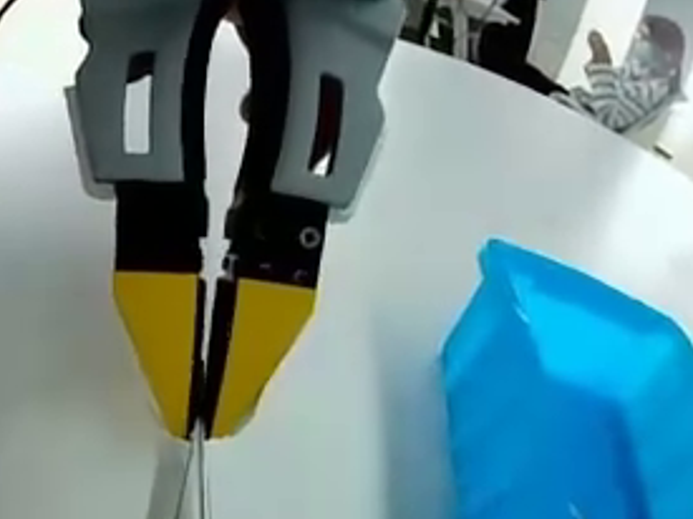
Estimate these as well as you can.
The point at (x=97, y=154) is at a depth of 115 mm.
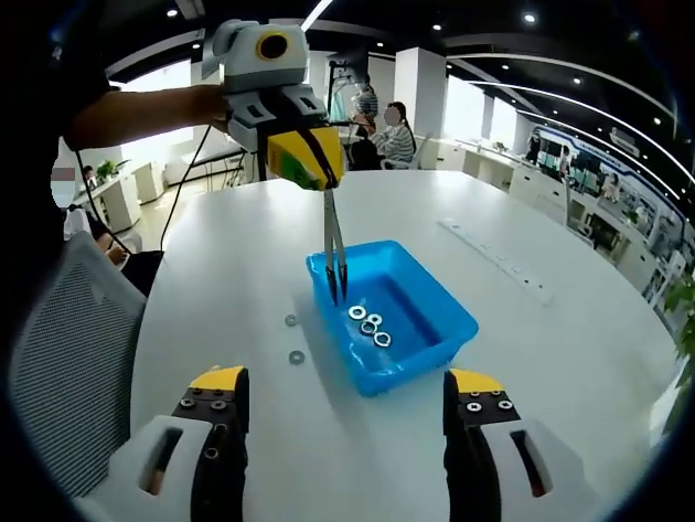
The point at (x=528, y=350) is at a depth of 211 mm.
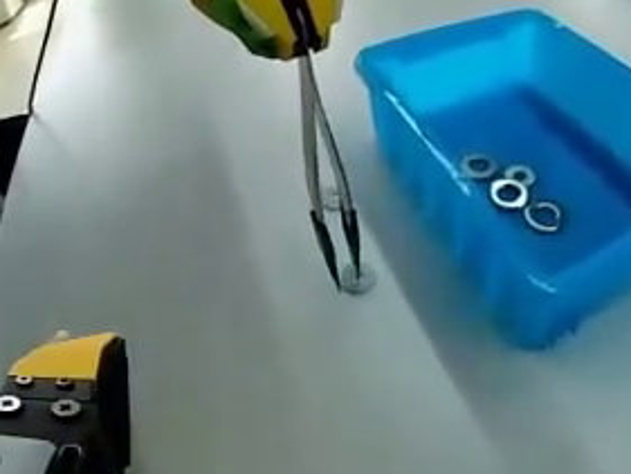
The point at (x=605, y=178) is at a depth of 208 mm.
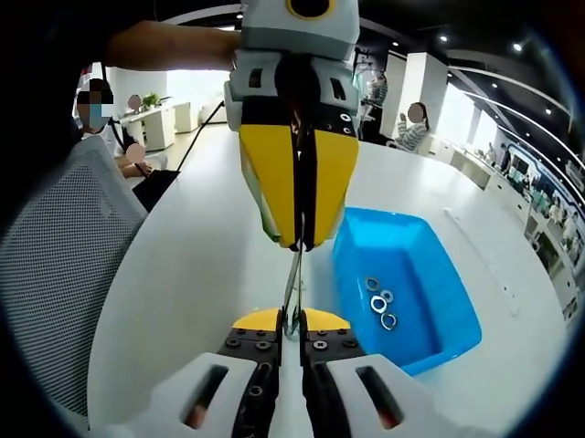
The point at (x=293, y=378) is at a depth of 112 mm.
